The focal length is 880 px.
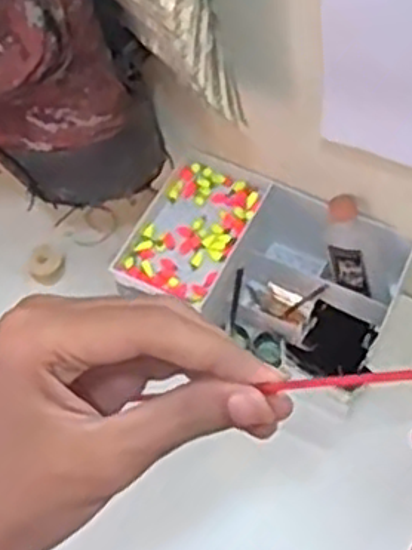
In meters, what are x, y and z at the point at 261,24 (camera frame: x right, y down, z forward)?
(0.040, -0.181, 0.622)

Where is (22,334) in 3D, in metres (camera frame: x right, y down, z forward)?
(-0.060, 0.019, 0.300)

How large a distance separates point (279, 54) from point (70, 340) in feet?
1.315

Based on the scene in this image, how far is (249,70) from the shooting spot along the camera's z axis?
0.666 m

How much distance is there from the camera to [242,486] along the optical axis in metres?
0.739

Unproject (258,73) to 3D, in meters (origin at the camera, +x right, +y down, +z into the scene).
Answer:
(0.041, -0.156, 0.668)

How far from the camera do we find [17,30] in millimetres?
583

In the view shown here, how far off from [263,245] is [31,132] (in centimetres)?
26.1

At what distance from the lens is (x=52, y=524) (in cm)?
30.9

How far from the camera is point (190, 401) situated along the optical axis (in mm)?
305

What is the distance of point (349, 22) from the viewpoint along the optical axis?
56.1 cm

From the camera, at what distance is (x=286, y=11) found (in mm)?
601

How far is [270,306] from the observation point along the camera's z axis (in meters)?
0.829

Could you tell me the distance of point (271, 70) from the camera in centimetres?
66.1

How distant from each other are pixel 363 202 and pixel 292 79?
143 millimetres

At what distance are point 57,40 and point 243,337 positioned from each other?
0.335m
